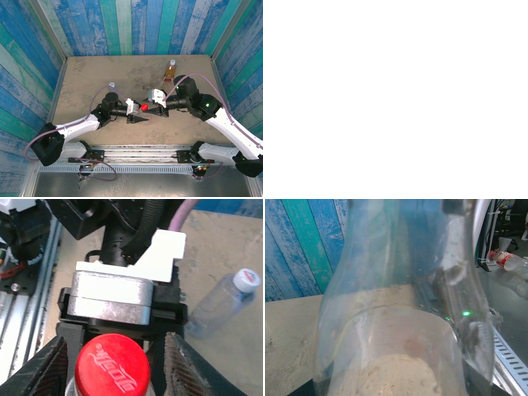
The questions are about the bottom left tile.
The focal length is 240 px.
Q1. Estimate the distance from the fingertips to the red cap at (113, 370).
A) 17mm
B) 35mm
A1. A

